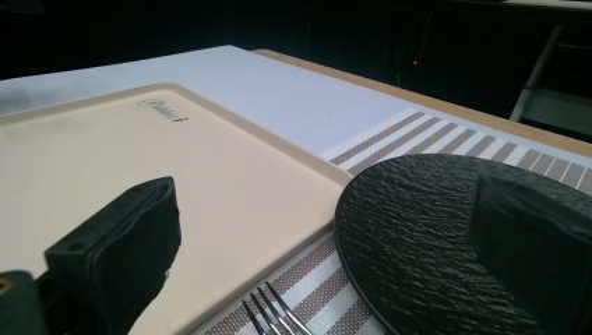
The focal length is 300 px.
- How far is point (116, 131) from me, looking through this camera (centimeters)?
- Approximately 35 cm.
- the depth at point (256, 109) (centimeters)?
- Depth: 41 cm.
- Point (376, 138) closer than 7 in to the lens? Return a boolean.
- False
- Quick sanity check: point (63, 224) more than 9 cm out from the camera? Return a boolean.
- True
